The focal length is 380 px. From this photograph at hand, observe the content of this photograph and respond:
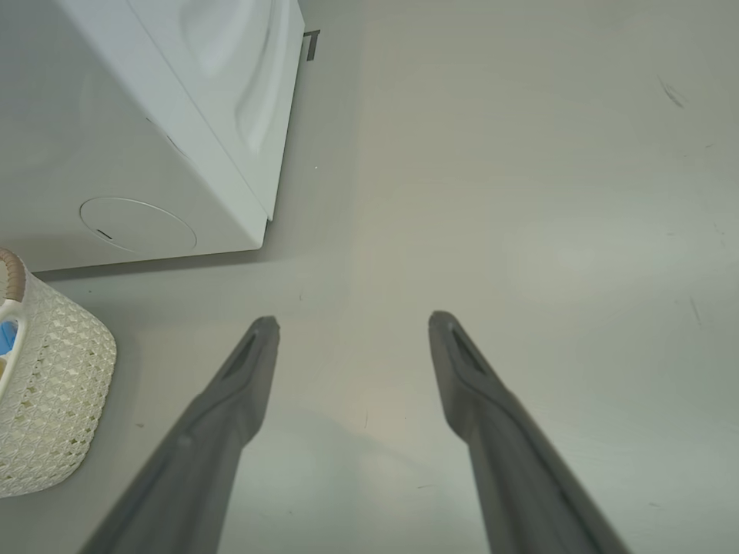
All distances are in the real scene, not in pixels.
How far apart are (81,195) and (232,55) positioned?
0.193m

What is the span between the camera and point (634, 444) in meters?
0.300

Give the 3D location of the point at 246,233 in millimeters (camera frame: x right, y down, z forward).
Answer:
(-126, -45, 389)

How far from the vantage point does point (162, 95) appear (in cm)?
26.2

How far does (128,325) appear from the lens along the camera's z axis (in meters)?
0.439

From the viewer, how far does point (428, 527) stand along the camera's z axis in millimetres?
299

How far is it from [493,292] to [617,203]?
0.161 metres

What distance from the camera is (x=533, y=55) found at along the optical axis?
51.4 cm

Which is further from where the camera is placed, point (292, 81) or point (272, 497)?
point (292, 81)

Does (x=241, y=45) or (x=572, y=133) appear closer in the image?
(x=241, y=45)

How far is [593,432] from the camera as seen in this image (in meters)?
0.308

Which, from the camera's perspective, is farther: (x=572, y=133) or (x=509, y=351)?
(x=572, y=133)

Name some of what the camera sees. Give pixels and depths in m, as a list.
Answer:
- washing machine (209,115): 0.320 m

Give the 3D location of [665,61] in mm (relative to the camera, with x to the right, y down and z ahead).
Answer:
(362, -264, 466)

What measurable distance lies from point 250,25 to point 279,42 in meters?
0.103

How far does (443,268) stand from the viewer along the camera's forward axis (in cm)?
39.7

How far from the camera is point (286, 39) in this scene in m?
0.532

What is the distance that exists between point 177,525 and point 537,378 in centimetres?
33.0
